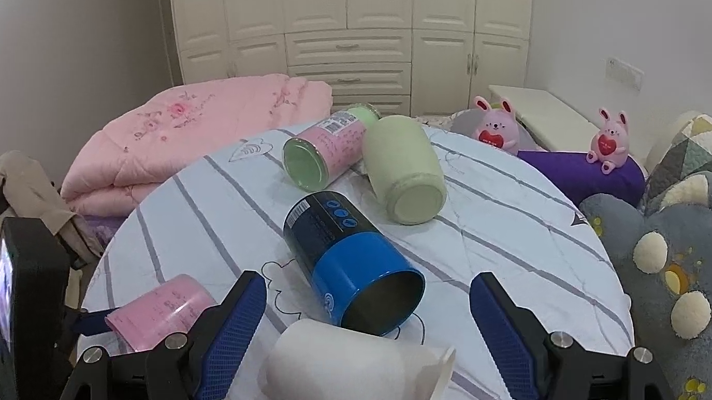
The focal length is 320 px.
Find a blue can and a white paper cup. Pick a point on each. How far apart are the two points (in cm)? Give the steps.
Blue can: pixel (359, 286), depth: about 17.6 cm
White paper cup: pixel (376, 391), depth: about 12.0 cm
Gap in the image plane: about 3.5 cm
Depth gap = 17.6 - 12.0 = 5.6 cm
Distance = sqrt(gap in the image plane^2 + depth gap^2) = sqrt(3.5^2 + 5.6^2) = 6.6 cm
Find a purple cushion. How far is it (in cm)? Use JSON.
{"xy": [578, 178], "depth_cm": 65.3}
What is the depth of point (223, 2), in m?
1.618
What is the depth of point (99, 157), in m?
0.768
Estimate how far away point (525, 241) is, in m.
0.279
